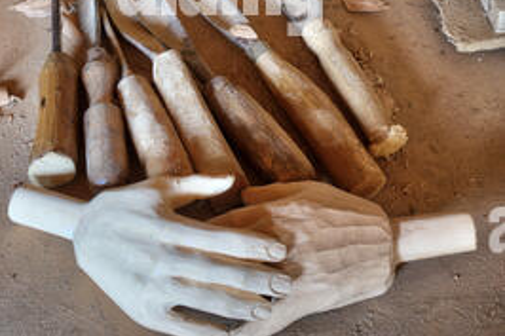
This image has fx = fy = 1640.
> what length is the wooden hand sculpture located at (164,253)
0.7 ft.
> I'd like to know the distance between the wood chisel located at (56,99) and the wooden hand sculpture located at (164,253).
0.7 ft.
